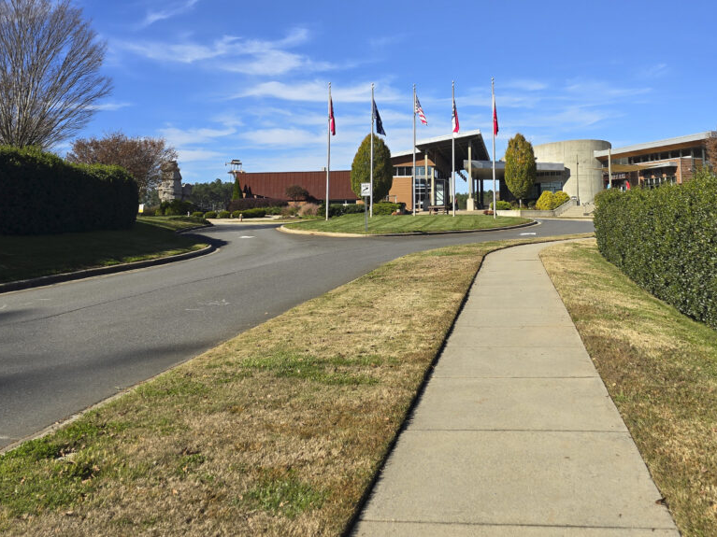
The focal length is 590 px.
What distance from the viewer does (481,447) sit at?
4168 mm

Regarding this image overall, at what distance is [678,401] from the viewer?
500 centimetres

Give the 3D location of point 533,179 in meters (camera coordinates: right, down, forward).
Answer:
(18.90, -9.60, 62.60)

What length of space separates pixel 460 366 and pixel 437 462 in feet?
8.03

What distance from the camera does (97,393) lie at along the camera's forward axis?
5.94 m

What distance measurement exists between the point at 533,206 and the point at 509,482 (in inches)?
2491

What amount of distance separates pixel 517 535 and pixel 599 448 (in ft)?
4.46

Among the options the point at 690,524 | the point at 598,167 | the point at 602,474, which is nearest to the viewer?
the point at 690,524

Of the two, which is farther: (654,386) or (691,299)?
(691,299)

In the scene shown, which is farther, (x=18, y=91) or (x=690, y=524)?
(x=18, y=91)

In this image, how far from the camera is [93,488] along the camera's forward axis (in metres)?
3.63

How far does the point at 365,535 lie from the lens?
311cm

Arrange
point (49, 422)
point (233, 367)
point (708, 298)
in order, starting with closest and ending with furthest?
point (49, 422)
point (233, 367)
point (708, 298)

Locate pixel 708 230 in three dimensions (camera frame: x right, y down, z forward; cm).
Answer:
(481, -53, 787)

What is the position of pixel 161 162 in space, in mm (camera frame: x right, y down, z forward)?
(-20690, -11208, 62664)

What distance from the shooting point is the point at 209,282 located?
46.6 ft

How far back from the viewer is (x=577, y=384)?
555 cm

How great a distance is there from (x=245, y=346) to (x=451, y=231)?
25527 millimetres

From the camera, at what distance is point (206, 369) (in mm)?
6344

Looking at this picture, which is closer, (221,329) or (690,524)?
(690,524)

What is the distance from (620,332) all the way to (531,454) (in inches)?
165

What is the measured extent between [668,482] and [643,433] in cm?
79

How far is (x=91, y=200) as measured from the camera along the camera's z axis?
80.4 feet
